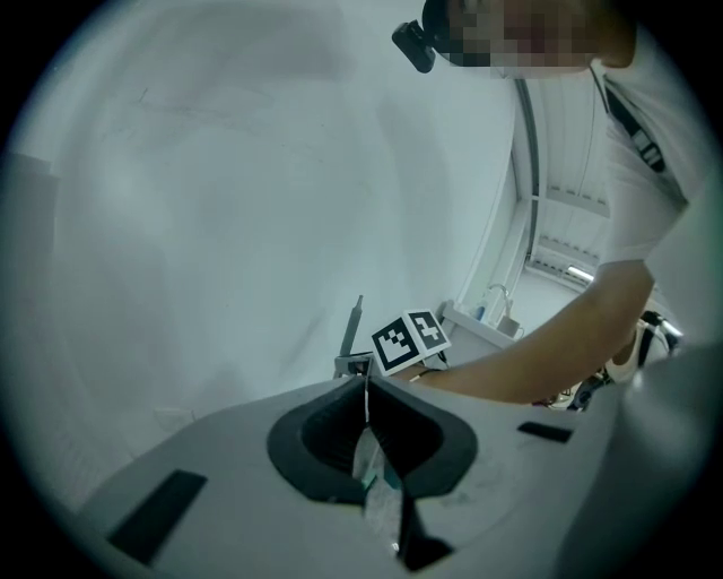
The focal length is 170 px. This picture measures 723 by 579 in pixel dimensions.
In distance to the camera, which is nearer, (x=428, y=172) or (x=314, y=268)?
(x=314, y=268)

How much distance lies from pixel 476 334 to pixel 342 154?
736mm

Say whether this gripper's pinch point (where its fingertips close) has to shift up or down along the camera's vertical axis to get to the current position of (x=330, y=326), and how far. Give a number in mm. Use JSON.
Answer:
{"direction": "down", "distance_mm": 30}

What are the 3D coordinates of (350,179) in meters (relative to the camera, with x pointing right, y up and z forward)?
(-0.024, 0.193, 0.270)

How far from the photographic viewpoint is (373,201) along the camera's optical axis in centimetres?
31.6

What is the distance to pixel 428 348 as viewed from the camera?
7.52 inches

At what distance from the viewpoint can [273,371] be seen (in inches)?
12.52

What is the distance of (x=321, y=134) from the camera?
20.9cm

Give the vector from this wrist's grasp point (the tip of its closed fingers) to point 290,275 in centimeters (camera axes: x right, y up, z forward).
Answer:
(-13.2, 7.6, 16.4)

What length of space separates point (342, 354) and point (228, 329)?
8.27 inches

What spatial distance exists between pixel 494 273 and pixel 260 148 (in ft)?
8.119

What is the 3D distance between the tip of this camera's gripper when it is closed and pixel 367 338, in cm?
36.3

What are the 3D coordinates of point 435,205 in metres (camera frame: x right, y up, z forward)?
(0.200, 0.235, 0.433)

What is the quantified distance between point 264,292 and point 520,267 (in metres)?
3.709

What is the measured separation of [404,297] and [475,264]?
565 mm

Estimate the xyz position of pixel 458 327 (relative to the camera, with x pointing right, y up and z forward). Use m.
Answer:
(0.398, -0.165, 0.664)

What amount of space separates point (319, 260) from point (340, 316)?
13.9cm

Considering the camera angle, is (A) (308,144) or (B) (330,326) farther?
(B) (330,326)

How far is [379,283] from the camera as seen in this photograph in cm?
40.9

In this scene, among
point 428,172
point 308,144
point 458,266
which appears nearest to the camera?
point 308,144

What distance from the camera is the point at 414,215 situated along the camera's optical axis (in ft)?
1.300

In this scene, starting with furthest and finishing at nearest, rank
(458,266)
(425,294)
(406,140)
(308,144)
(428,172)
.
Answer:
(458,266) → (425,294) → (428,172) → (406,140) → (308,144)

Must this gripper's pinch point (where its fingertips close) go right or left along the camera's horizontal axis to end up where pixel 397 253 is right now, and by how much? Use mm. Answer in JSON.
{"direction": "right", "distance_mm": 72}

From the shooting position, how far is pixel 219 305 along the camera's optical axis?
21.7cm

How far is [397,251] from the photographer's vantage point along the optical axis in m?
0.406

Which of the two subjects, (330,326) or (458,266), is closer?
(330,326)

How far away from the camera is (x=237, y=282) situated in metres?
0.224
